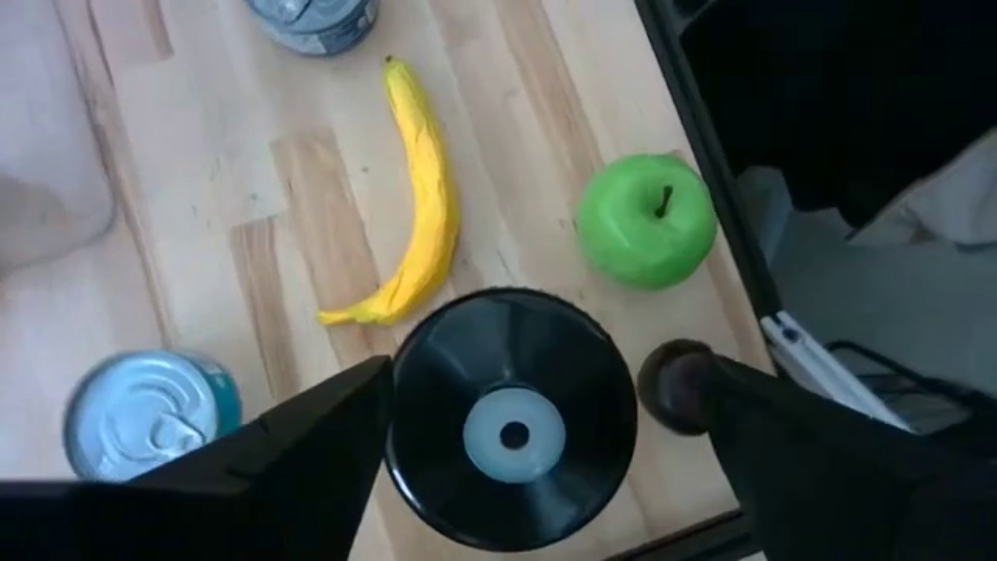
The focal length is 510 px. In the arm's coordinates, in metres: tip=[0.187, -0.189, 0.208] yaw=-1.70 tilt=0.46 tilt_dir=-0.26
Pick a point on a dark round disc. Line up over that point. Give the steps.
Dark round disc: at (511, 437)
Where the gripper would land: (545, 371)
Gap right in the picture ≈ -0.008 m
Gap up in the picture ≈ -0.014 m
Picture right, in the arm's axes = (cos(yaw), sin(yaw)) = (cos(-1.70), sin(-1.70)) = (-0.129, -0.992)
Picture up, in the arm's axes = (-sin(yaw), cos(yaw)) = (0.992, -0.129)
Move = gap right × picture right + gap up × picture up = -0.008 × (-0.129, -0.992) + (-0.014) × (0.992, -0.129) = (-0.013, 0.010) m
Goal = tip + move = (0.187, -0.189) + (-0.013, 0.010) = (0.174, -0.179) m
Length of the move = √((-0.013)² + 0.010²) = 0.016 m
Lined up before moving (within 0.02 m)? 0.016 < 0.02, so yes
